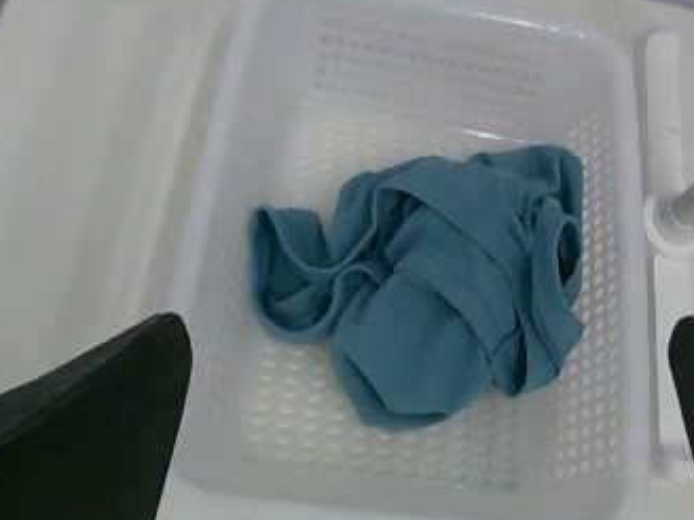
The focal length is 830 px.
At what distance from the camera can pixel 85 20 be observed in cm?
64.7

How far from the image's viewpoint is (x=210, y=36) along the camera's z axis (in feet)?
2.141

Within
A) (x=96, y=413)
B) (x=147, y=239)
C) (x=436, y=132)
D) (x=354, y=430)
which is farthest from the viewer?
(x=436, y=132)

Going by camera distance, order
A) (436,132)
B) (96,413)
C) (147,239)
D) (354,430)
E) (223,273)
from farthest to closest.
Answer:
(436,132) > (147,239) > (354,430) > (223,273) > (96,413)

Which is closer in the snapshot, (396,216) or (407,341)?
(407,341)

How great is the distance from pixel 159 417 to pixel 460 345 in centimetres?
37.2

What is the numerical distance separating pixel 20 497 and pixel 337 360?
0.416 m

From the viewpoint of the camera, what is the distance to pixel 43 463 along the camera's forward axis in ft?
0.334

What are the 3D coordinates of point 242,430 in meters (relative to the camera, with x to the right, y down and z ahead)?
(-0.063, 0.104, 0.522)

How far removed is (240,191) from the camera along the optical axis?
1.717ft

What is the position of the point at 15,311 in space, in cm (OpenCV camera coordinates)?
(-20.6, 3.2, 54.6)

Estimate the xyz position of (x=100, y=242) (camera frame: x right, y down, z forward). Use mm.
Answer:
(-162, -12, 571)

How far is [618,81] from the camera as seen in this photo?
1.794 feet

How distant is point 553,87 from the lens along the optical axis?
1.934ft

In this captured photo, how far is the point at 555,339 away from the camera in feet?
1.635

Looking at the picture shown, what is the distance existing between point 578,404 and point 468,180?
155mm

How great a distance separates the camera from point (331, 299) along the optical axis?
0.528 m

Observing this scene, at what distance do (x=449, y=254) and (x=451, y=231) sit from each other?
16mm

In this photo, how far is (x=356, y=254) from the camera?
0.525m

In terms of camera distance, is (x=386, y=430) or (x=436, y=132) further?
(x=436, y=132)

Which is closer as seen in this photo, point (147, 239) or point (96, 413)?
point (96, 413)

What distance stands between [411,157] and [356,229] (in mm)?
112

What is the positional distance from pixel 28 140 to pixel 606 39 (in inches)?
16.14
